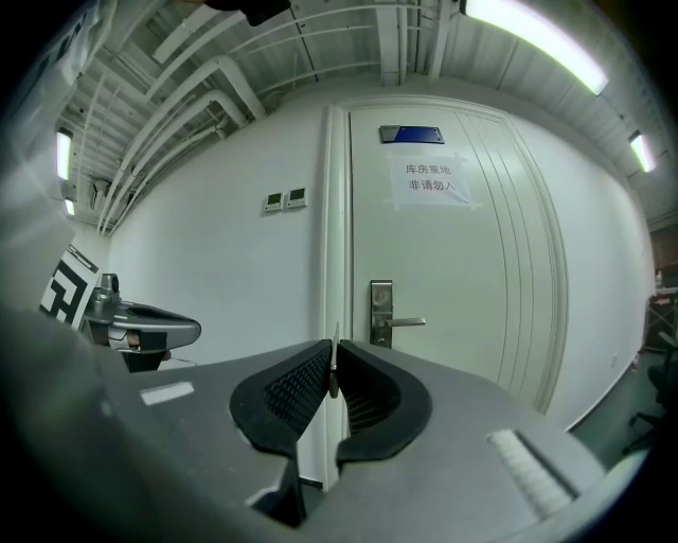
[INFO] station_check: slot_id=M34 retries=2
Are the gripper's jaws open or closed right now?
Closed, or nearly so

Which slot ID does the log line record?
M34

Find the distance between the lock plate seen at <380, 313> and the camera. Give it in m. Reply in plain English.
The camera is separated from the lock plate seen at <380, 313> by 0.479 m.

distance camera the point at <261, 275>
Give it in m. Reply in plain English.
The depth of the point at <261, 275> is 0.595 m.

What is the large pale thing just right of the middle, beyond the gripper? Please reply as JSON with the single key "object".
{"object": "door"}

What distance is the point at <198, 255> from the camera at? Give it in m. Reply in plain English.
The camera is separated from the point at <198, 255> by 0.701 m.

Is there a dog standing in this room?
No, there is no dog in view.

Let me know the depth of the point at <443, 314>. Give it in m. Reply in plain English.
The distance from the camera to the point at <443, 314> is 0.447 m.

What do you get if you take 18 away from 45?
Taking 18 away from 45 leaves 27.

